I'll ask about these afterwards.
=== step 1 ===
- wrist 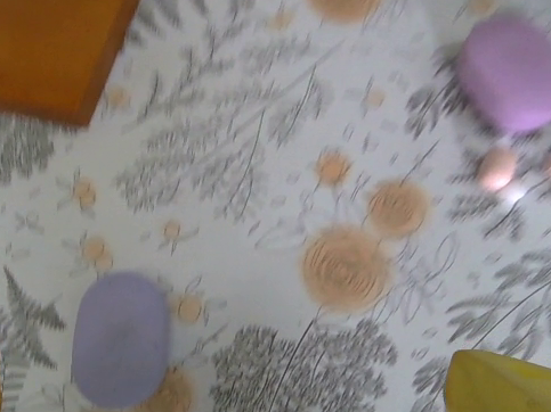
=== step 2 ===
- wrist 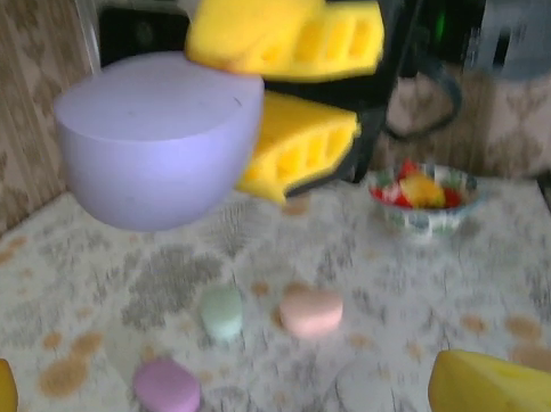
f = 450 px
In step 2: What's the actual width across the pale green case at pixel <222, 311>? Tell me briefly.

The pale green case at pixel <222, 311>: about 39 mm.

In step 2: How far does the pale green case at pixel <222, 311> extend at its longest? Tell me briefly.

around 57 mm

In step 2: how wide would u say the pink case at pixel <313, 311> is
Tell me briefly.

Maybe 56 mm.

